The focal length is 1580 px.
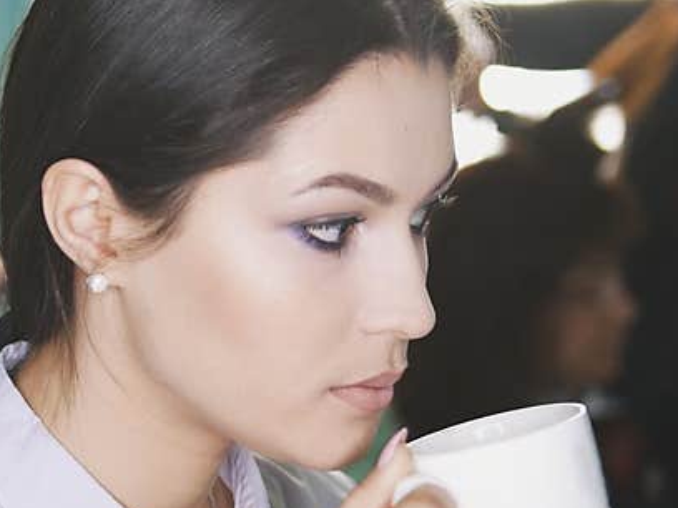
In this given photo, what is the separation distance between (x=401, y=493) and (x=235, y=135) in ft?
0.69

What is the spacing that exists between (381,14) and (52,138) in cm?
20

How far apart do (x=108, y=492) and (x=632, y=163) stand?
1.04 m

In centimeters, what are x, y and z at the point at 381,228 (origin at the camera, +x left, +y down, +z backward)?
(-2, -1, -87)

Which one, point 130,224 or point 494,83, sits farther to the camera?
point 494,83

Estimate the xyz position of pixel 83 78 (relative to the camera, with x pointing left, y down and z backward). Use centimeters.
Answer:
(14, -10, -88)

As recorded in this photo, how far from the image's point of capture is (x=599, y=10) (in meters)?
1.85

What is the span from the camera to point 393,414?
200cm

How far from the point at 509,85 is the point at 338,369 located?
908mm

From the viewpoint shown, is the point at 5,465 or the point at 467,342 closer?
the point at 5,465

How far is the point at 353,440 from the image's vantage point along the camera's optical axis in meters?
0.91

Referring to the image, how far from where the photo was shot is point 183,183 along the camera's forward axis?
0.87 metres

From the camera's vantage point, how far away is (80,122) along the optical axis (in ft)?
2.92

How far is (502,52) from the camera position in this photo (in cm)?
153

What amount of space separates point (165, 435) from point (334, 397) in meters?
0.13

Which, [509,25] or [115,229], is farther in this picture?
[509,25]

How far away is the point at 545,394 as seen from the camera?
5.78ft

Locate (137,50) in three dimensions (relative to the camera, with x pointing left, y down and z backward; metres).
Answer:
(0.11, -0.11, -0.86)

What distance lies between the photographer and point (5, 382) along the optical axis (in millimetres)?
940

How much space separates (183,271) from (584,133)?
3.24ft

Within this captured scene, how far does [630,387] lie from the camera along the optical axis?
187cm
